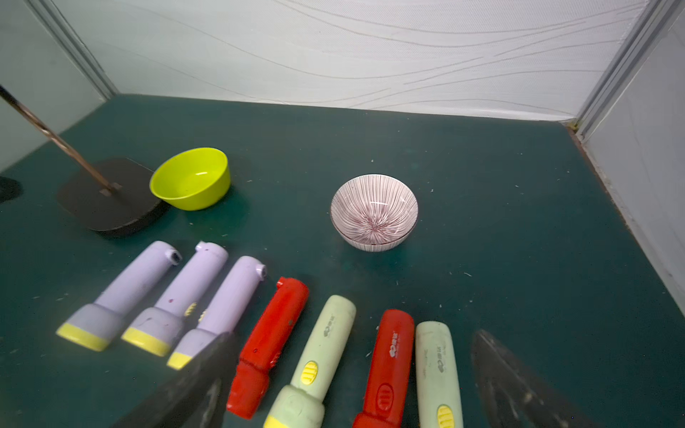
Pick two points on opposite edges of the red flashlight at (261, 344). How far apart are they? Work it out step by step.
True size ~ 3.5 cm
Endpoints: (248, 339), (280, 353)
Size in pixels = sqrt((280 - 248)**2 + (353 - 339)**2) = 35 px
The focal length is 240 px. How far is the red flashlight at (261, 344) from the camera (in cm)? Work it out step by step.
Depth = focal length * true size / size in pixels = 240 * 3.5 / 35 = 24.0 cm
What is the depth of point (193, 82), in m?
0.643
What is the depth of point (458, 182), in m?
0.414
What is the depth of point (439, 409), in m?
0.198
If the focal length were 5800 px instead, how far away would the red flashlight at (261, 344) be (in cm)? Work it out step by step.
Depth = focal length * true size / size in pixels = 5800 * 3.5 / 35 = 580.0 cm
